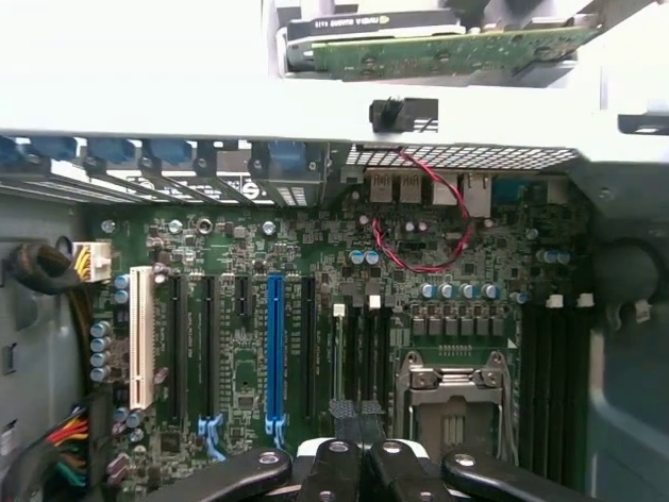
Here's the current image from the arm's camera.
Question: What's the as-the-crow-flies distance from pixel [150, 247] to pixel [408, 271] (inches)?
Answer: My estimate is 6.5 inches.

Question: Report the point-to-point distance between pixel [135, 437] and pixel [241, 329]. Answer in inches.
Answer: About 3.8 inches, straight-line.

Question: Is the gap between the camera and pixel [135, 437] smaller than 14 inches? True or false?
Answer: True.

